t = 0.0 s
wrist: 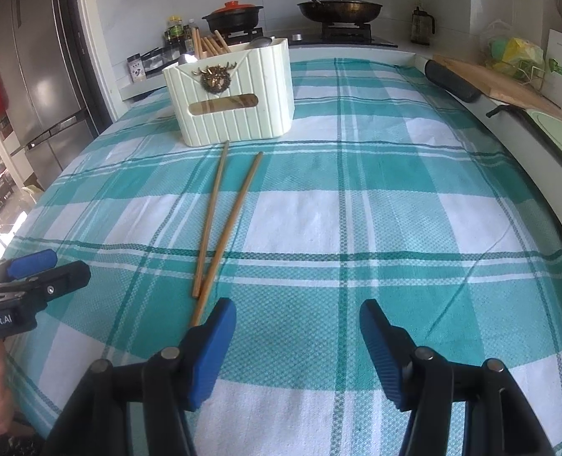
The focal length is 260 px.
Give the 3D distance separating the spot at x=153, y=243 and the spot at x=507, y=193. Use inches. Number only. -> 14.9
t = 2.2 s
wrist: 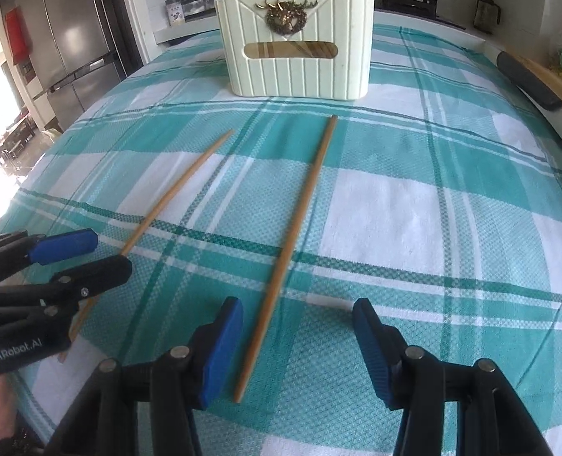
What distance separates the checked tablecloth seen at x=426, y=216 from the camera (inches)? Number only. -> 5.9
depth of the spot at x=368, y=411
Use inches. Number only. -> 3.6
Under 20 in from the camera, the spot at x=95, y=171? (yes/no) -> yes
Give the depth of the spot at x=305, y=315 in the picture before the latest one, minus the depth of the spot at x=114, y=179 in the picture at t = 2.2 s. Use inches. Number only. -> -2.1
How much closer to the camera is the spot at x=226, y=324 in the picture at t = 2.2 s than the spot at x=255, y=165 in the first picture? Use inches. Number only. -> 7.2
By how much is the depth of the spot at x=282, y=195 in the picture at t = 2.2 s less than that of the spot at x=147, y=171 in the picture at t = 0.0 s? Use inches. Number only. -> 5.9
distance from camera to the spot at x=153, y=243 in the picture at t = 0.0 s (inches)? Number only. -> 8.7
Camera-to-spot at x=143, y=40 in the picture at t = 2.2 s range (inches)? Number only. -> 23.6
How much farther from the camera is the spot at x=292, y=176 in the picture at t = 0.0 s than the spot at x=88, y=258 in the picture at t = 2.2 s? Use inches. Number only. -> 4.0
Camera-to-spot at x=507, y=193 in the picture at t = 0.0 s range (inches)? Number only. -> 8.0
